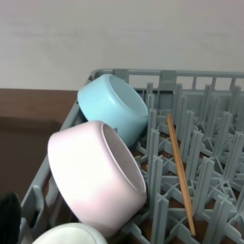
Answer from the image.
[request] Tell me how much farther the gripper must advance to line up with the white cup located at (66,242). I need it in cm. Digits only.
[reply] 3.8
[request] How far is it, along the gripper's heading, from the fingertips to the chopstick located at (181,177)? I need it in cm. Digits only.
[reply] 18.7
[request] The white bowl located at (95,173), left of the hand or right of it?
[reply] left
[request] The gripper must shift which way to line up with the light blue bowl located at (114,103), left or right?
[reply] left
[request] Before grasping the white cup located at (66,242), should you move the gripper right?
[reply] no
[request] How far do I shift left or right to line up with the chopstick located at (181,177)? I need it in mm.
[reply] 63 to the right
